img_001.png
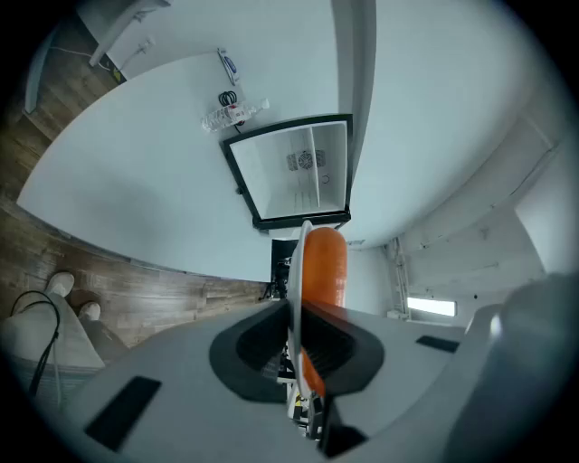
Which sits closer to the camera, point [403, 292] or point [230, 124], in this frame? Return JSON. {"answer": "point [230, 124]"}
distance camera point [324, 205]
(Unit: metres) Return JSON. {"answer_m": 0.67}
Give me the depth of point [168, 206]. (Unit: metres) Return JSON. {"answer_m": 0.25}
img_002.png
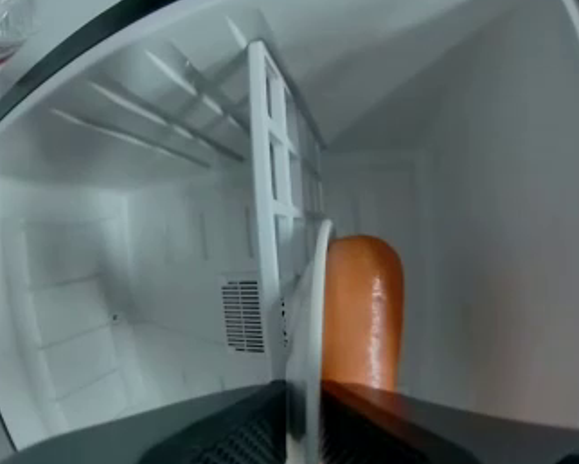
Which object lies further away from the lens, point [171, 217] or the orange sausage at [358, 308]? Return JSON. {"answer": "point [171, 217]"}
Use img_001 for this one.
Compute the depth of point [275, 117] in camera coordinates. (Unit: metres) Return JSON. {"answer_m": 0.55}
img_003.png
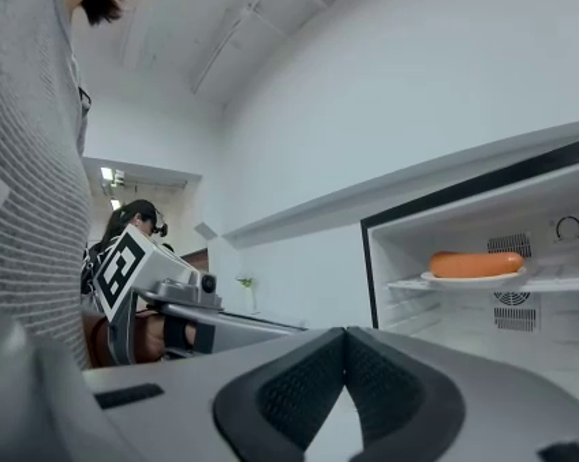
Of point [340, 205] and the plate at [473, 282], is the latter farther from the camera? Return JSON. {"answer": false}
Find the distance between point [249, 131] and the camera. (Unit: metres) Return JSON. {"answer_m": 1.81}
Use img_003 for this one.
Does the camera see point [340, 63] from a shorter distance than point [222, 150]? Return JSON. {"answer": true}
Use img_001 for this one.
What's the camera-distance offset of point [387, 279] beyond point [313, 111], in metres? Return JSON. {"answer_m": 2.85}
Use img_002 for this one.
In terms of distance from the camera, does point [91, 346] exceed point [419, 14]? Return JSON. {"answer": true}
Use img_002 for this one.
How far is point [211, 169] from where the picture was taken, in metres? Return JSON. {"answer_m": 0.31}
